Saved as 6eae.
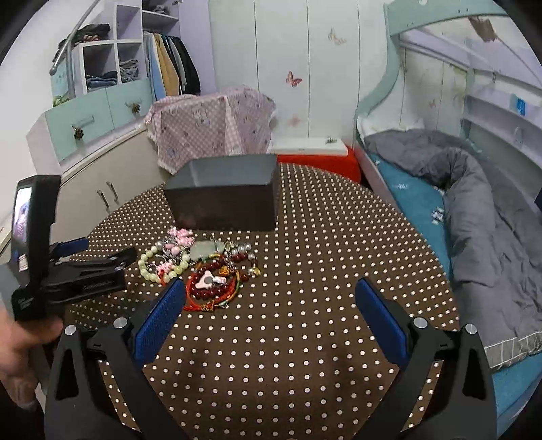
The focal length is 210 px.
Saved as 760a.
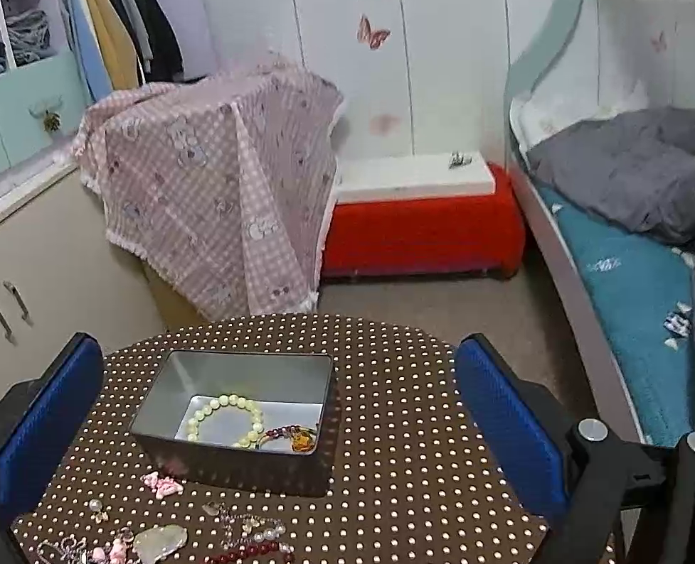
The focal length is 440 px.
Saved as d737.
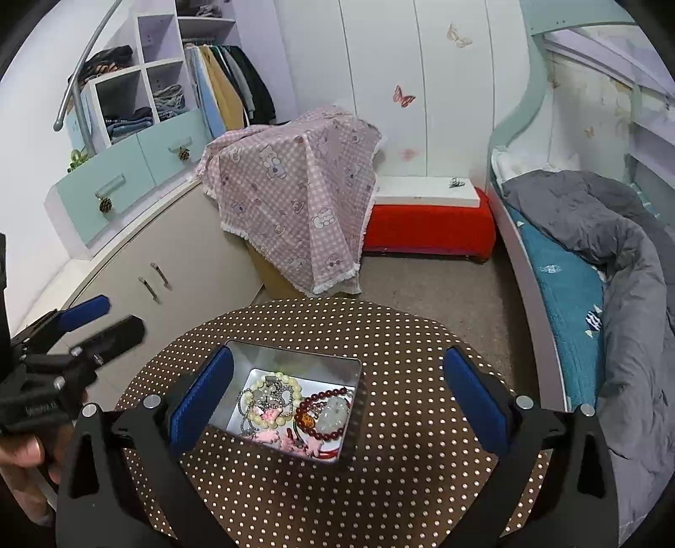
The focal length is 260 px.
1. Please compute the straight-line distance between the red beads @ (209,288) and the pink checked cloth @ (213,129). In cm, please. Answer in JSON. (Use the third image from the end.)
{"estimate_cm": 93.5}
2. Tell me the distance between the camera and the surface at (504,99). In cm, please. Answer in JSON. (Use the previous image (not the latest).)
{"estimate_cm": 149.9}
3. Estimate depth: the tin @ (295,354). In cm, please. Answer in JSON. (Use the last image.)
{"estimate_cm": 23.0}
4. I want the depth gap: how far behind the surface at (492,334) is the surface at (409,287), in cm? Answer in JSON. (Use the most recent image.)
{"estimate_cm": 31.5}
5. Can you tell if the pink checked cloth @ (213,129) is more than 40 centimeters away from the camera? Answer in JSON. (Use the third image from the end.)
{"estimate": true}
